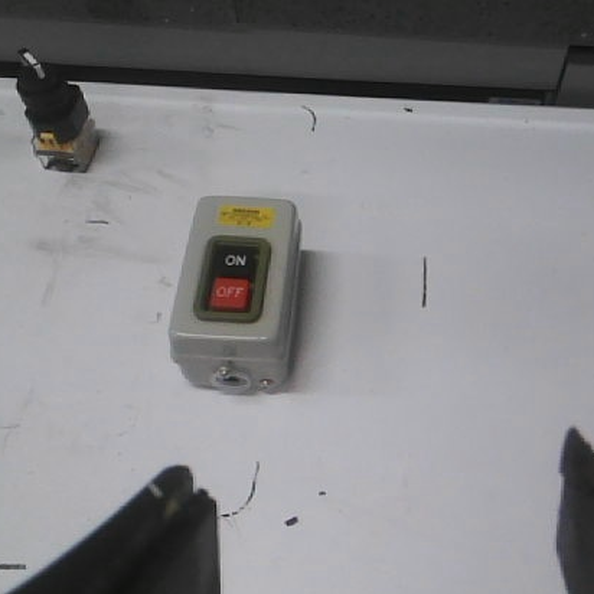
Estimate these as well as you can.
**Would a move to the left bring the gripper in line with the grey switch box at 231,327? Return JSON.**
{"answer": true}

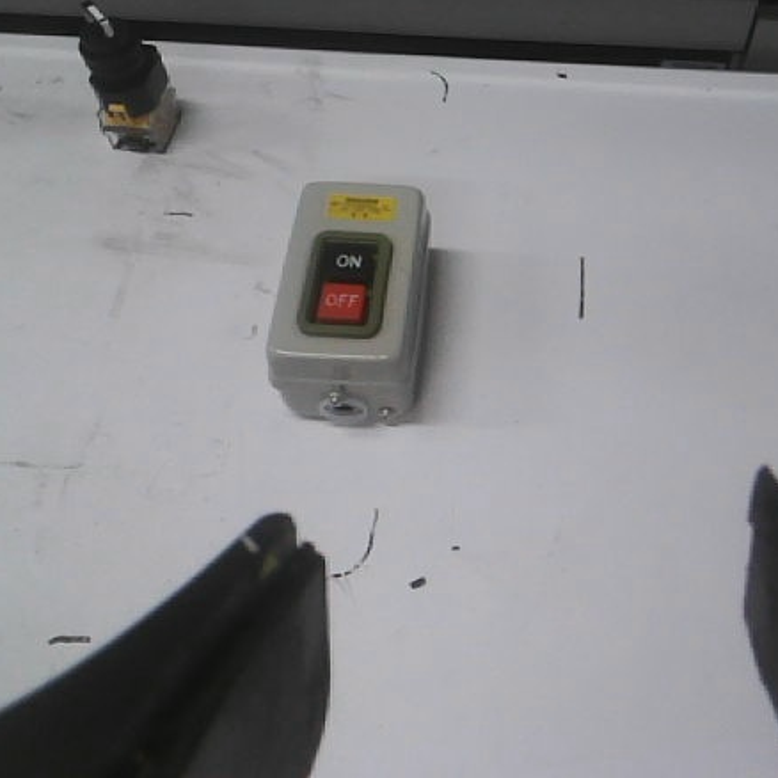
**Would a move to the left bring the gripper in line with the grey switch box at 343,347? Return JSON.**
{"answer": true}

